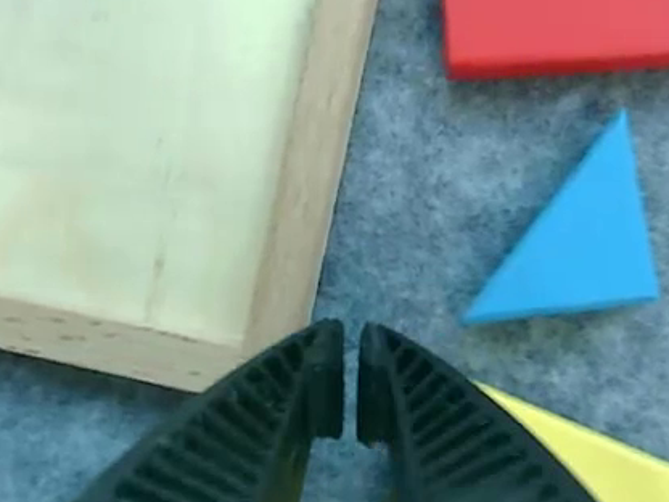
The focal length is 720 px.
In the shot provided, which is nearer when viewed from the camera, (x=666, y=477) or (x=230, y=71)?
(x=666, y=477)

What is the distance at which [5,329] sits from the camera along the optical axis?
13.5 cm

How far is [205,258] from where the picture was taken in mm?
139

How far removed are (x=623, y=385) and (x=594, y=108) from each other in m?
0.051

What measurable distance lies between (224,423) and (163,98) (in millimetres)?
71

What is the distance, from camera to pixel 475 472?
0.090 meters

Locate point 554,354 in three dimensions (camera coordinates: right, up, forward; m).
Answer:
(0.040, -0.019, 0.131)

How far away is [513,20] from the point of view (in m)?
0.127

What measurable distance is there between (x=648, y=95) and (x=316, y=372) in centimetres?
8.0

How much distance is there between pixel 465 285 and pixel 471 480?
0.050 metres

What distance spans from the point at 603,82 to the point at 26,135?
11.2 cm

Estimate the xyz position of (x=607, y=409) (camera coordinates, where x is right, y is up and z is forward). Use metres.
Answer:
(0.049, -0.028, 0.129)

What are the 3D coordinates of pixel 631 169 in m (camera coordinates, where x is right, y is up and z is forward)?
(0.052, 0.014, 0.122)

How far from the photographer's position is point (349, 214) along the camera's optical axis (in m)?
0.138

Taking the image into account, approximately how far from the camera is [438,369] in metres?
0.109

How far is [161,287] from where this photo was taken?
140 millimetres

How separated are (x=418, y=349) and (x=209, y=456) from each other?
1.41 inches

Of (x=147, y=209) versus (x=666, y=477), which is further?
(x=147, y=209)

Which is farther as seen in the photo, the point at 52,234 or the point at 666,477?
the point at 52,234

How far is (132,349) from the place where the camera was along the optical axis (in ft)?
0.432

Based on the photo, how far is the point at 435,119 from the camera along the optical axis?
13.7cm
